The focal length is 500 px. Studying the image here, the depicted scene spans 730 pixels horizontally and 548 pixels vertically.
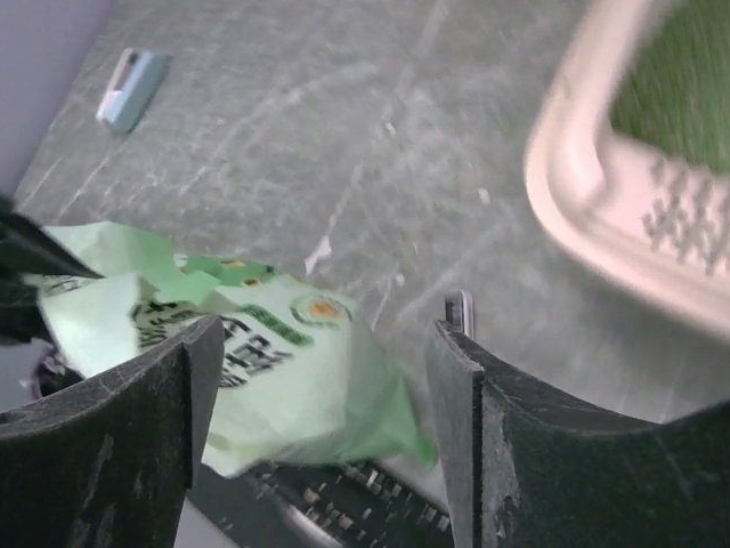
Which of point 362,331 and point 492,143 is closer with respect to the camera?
point 362,331

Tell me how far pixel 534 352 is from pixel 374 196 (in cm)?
18.6

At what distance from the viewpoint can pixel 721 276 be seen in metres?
0.243

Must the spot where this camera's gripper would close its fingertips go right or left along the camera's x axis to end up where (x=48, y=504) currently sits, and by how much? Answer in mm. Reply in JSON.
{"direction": "left", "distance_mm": 28}

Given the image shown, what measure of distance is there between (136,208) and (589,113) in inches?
18.88

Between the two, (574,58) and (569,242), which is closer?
(569,242)

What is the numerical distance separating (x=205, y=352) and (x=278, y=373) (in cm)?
9.8

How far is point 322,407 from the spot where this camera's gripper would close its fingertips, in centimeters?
8.3

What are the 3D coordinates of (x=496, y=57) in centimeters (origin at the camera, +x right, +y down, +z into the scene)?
(11.3, -18.5, 42.7)

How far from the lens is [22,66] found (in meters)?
0.636

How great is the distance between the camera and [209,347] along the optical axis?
0.137 meters

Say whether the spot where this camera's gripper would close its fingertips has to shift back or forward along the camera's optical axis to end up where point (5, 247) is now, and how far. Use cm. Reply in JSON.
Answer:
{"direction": "forward", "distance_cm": 7.6}

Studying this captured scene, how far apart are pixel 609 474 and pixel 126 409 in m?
0.075

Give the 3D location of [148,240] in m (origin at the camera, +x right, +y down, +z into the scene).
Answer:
(-0.147, -0.023, 0.329)

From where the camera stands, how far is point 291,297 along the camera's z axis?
0.288m

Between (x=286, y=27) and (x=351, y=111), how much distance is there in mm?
150

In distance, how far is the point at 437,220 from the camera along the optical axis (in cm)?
40.8

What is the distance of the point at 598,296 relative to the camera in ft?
1.140

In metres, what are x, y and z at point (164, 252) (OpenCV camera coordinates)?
(-0.138, -0.015, 0.334)

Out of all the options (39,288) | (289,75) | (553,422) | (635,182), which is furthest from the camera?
(289,75)

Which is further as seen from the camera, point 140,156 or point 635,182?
point 140,156

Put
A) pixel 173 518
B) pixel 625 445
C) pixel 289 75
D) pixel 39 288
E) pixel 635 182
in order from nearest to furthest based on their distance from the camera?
1. pixel 625 445
2. pixel 173 518
3. pixel 39 288
4. pixel 635 182
5. pixel 289 75

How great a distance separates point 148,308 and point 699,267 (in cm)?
27.9

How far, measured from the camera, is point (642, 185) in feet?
0.880

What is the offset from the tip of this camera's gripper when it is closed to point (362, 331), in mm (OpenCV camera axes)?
(10, 16, 143)

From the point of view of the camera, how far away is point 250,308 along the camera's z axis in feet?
0.894

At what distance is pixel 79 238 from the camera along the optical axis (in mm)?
302
